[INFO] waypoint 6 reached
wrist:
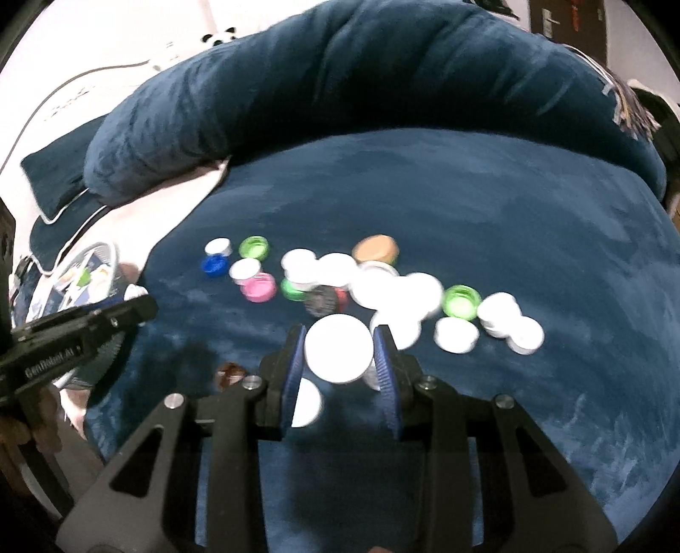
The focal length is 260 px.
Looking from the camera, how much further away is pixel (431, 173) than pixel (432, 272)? about 109 millimetres
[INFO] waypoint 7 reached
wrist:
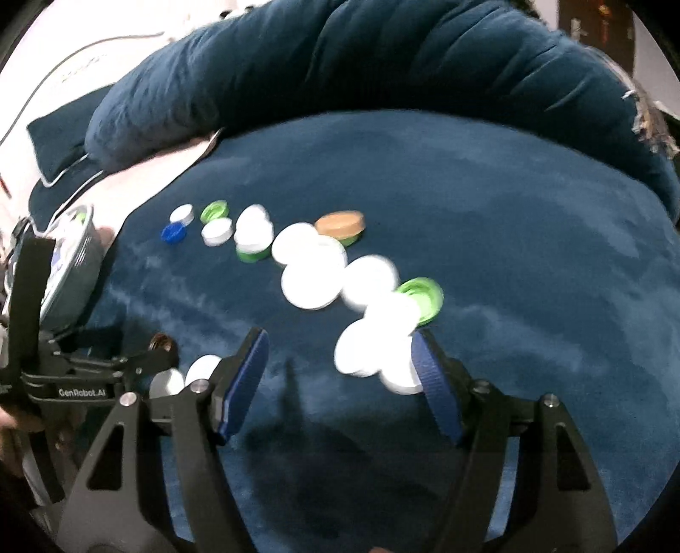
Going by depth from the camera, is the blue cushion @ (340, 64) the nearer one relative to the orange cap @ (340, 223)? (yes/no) no
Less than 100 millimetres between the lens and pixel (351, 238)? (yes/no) no
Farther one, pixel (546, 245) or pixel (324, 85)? pixel (324, 85)
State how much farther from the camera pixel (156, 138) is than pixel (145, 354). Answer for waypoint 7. about 322 millimetres
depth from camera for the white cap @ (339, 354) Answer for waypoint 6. about 113 millimetres
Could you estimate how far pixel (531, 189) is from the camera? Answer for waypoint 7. about 239 millimetres
